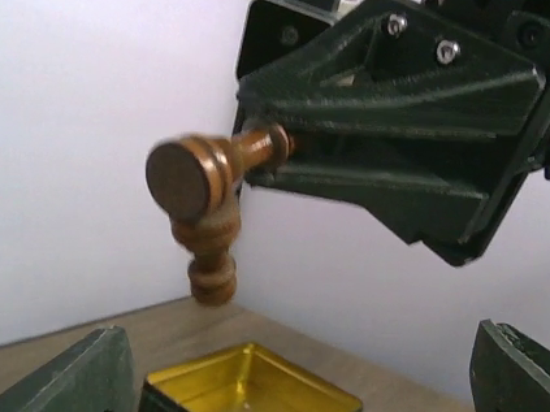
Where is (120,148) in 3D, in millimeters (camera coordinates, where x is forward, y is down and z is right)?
(740, -83, -222)

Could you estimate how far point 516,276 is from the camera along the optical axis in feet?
2.387

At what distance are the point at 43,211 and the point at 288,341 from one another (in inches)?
15.84

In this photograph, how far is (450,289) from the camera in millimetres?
776

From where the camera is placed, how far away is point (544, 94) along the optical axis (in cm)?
13.9

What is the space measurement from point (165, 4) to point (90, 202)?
0.305 m

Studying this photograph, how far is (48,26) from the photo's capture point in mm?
598

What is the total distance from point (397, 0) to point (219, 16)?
734 millimetres

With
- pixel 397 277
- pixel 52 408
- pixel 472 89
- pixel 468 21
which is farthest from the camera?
pixel 397 277

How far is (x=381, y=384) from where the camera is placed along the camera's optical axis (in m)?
0.727

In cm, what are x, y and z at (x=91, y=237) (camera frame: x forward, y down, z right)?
(74.1, 4.4, -26.1)

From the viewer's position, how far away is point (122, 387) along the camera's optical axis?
95 millimetres

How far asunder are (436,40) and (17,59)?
0.561m

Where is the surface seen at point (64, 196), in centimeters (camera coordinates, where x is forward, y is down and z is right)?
(68.3, -1.3, -27.7)

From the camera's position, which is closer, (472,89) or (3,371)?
(472,89)

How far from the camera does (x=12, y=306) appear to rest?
66.3cm

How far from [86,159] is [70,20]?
0.595ft

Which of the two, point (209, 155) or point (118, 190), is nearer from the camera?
point (209, 155)

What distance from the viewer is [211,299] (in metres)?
0.116

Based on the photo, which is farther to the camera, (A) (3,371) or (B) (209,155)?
(A) (3,371)

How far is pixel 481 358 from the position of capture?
90 millimetres

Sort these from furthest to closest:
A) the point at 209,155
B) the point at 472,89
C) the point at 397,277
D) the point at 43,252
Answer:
the point at 397,277 → the point at 43,252 → the point at 472,89 → the point at 209,155

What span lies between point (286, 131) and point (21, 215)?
60.6 centimetres
